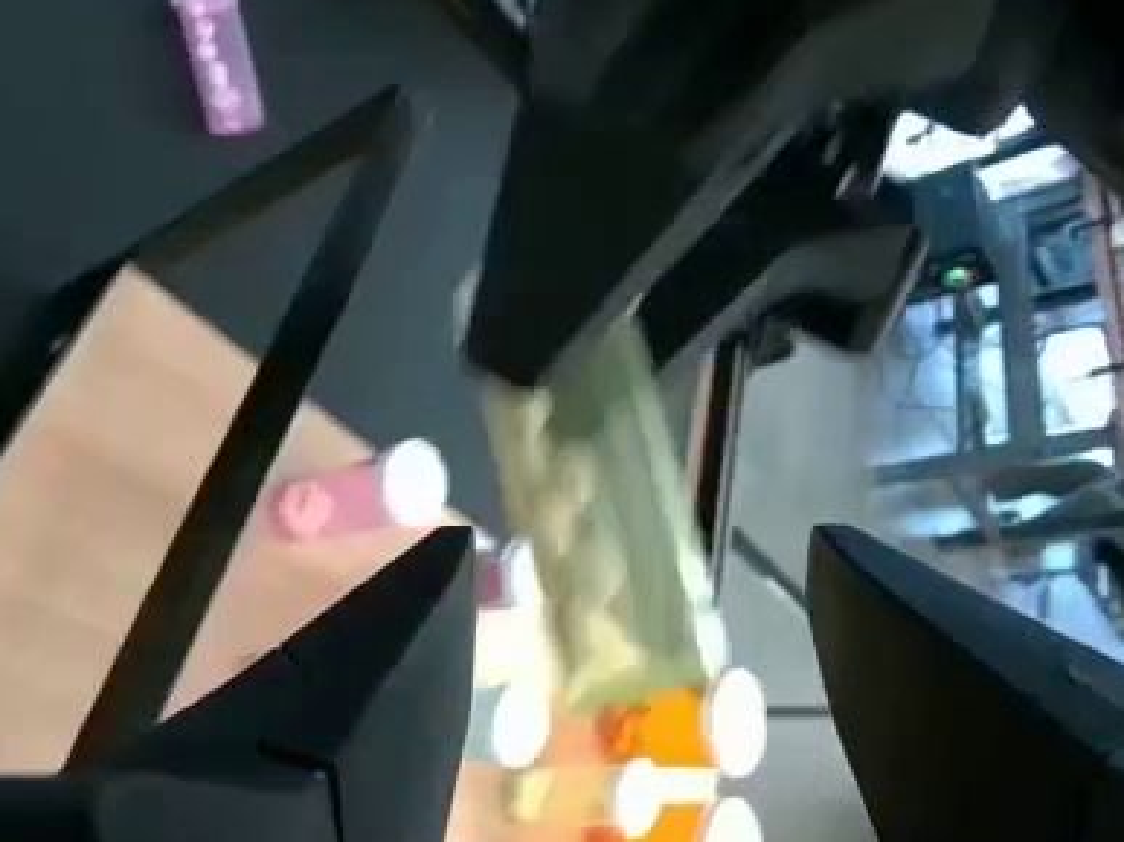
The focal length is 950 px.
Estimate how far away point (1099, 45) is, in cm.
15.1
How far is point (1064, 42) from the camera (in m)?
0.16
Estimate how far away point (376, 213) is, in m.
0.21
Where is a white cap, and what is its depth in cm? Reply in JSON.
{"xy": [416, 480], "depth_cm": 30.4}
